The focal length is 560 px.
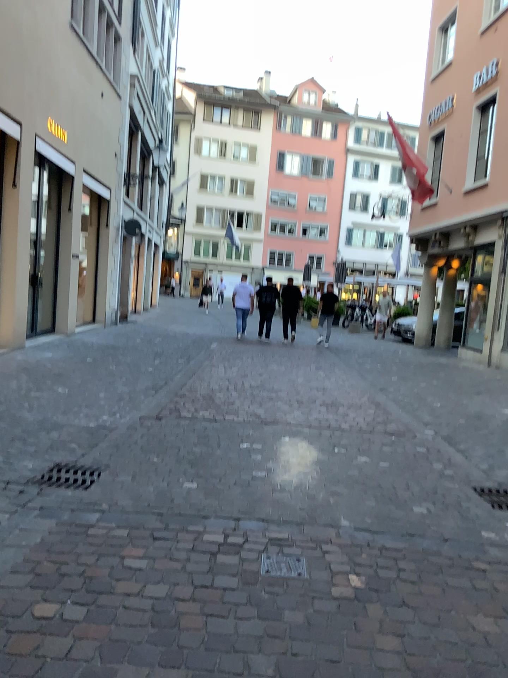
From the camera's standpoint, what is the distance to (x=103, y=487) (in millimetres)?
3605

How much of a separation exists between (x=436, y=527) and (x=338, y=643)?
1.48 m

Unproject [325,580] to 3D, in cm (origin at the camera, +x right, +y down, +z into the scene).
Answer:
(33, 112, 254)

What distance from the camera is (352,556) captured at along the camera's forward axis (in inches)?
110

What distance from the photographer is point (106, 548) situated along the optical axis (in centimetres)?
273

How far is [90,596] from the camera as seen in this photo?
2.28 meters

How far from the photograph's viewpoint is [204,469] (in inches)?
159

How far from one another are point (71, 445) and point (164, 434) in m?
0.77

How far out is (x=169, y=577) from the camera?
8.09ft

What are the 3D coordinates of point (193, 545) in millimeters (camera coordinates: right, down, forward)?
(-299, 1067, 2801)

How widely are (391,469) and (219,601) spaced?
2366 mm

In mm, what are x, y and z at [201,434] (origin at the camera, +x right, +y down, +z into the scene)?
(-449, 888, 4855)

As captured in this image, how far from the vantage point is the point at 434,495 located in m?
3.87

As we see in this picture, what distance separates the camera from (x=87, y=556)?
2633 mm

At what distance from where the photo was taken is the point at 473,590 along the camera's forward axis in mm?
2557

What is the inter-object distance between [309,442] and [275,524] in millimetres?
1717
